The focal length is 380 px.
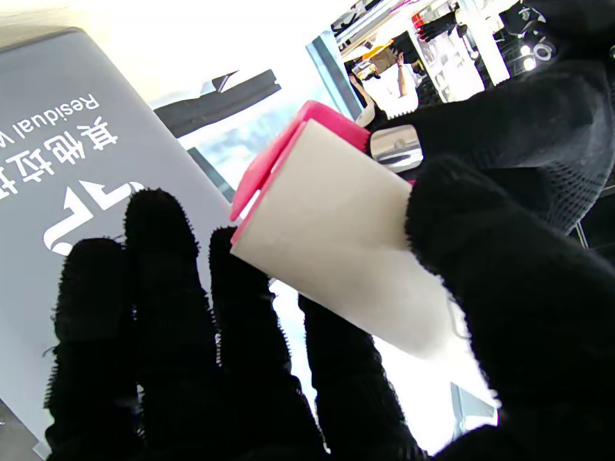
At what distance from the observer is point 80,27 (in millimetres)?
289

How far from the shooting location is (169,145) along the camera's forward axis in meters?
0.31

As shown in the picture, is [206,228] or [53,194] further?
[206,228]

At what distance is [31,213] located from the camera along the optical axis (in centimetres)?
23.4

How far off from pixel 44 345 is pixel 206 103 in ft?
2.17

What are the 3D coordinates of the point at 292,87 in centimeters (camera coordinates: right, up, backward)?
(-3.9, 37.5, -100.9)

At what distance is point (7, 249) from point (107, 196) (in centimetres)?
6.7

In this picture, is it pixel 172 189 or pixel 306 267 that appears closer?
pixel 306 267

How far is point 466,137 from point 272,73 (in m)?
0.94

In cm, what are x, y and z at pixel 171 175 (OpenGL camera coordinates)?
(-10.8, 4.3, -30.0)

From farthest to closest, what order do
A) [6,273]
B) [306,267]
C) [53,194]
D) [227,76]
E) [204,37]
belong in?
1. [227,76]
2. [204,37]
3. [53,194]
4. [6,273]
5. [306,267]

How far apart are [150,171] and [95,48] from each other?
4.00 inches

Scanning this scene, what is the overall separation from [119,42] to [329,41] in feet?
2.57

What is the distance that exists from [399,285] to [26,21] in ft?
0.96

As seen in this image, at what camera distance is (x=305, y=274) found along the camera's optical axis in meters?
0.10

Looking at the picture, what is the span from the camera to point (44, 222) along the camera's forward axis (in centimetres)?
23.7

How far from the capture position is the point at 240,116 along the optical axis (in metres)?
0.85

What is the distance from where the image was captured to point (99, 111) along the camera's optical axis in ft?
0.91

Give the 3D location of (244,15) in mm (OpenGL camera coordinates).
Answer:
(-80, 274, -491)

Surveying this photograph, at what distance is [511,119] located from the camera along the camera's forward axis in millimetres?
116

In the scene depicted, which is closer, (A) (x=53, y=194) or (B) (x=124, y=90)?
(A) (x=53, y=194)

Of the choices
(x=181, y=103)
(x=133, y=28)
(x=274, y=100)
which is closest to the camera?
(x=133, y=28)

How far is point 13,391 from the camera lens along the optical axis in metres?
0.21
